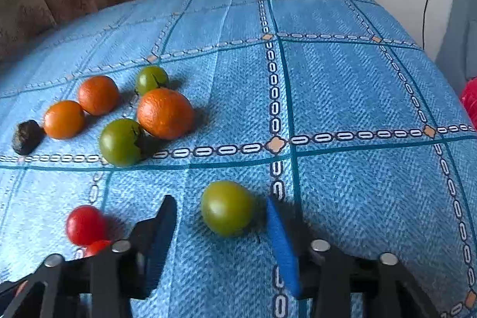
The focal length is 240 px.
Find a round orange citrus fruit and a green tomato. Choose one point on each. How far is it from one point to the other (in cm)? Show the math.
Round orange citrus fruit: at (165, 113), depth ≈ 14.9 cm
Green tomato: at (228, 204), depth ≈ 10.8 cm
Difference in the image plane ≈ 6.1 cm
Depth difference = 14.9 − 10.8 = 4.1 cm
Distance = √(difference in the image plane² + depth difference²) = √(6.1² + 4.1²) = 7.3 cm
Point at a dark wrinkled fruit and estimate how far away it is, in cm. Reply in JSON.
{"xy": [28, 136], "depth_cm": 18.5}
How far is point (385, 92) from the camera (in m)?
0.16
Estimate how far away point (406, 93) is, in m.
0.15
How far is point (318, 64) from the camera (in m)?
0.19
